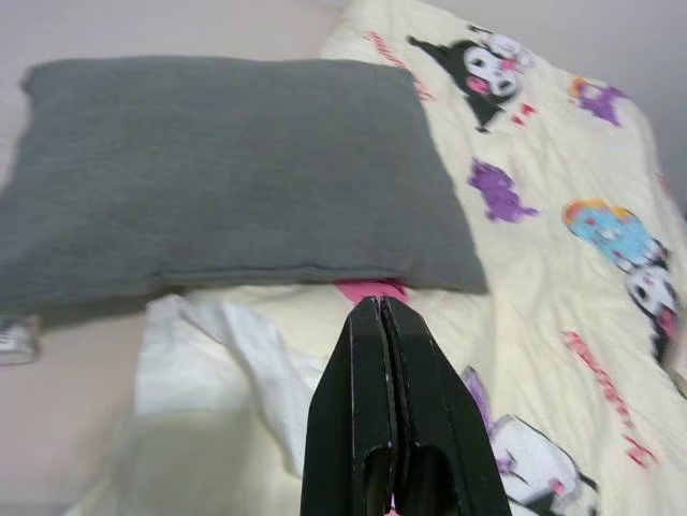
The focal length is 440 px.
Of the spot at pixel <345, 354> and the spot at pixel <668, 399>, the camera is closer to the spot at pixel <345, 354>.
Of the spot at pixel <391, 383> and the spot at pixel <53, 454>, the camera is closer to the spot at pixel <391, 383>.
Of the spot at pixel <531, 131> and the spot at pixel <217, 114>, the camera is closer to the spot at pixel <217, 114>.
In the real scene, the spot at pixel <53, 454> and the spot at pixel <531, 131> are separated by 747 millimeters, point to point.
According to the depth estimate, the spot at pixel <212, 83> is 404 millimeters from the camera.
